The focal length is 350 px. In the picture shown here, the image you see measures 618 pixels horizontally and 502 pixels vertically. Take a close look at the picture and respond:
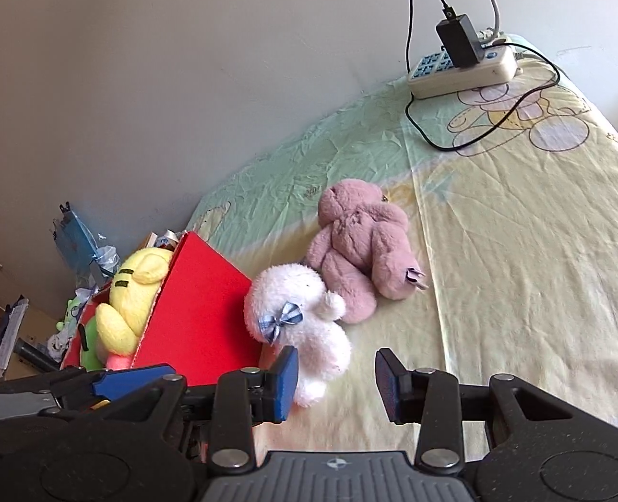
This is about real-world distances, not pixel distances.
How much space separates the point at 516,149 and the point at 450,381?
0.31 metres

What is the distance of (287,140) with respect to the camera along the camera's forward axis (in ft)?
2.34

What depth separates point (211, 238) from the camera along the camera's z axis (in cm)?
64.4

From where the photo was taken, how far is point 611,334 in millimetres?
157

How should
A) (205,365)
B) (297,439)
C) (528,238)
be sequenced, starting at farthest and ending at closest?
(205,365) > (297,439) > (528,238)

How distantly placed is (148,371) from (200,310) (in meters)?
0.12

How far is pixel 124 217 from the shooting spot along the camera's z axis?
96.3 centimetres

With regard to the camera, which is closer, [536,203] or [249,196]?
[536,203]

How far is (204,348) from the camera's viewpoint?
12.12 inches

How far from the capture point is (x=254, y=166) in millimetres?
745

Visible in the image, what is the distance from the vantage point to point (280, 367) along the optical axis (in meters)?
0.11

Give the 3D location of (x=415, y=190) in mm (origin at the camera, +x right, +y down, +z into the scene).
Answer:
(112, -65, 365)

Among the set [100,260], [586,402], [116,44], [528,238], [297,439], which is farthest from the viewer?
[100,260]

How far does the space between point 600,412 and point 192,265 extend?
1.128 ft

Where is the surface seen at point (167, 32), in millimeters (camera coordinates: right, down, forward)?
(-281, -422, 559)

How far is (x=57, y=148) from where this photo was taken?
79.0 cm

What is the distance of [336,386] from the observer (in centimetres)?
27.6

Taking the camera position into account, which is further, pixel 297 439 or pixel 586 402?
pixel 297 439

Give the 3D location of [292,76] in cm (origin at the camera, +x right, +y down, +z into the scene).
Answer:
(-3.6, -32.5, 61.3)

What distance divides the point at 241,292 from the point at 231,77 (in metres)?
0.47

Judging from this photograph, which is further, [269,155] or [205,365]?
[269,155]

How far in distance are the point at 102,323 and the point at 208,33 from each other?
1.812 feet

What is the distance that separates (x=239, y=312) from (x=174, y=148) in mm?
562
